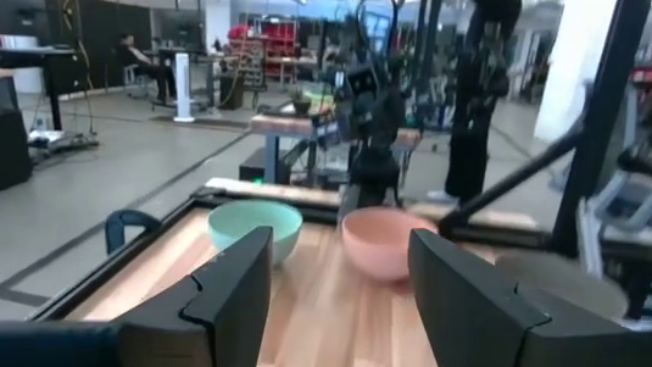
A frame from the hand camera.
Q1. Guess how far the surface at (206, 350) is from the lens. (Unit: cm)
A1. roughly 6 cm

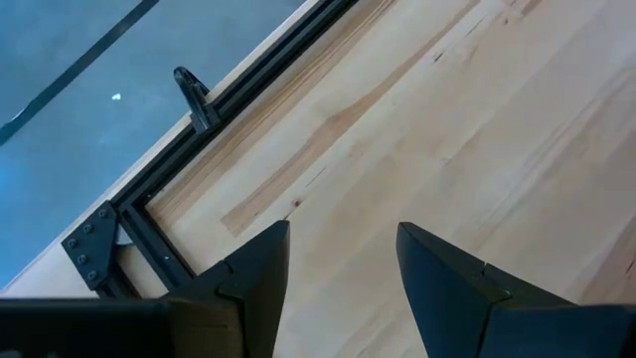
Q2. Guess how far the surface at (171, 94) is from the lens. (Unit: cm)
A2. roughly 138 cm

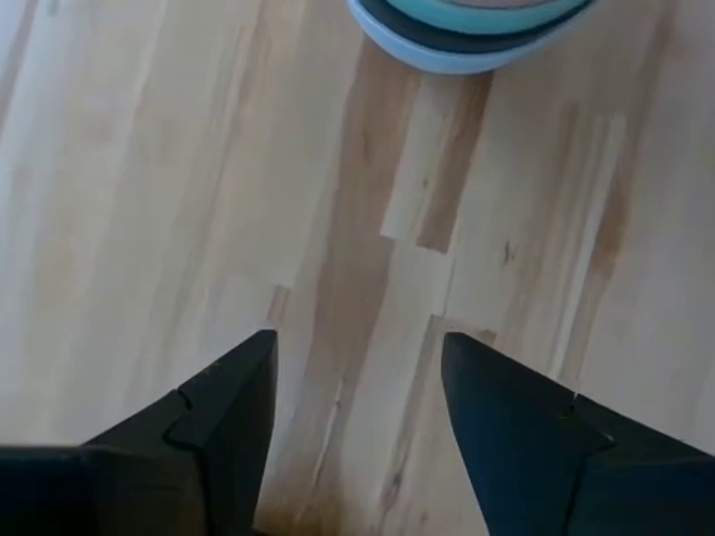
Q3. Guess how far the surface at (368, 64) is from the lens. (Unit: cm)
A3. roughly 32 cm

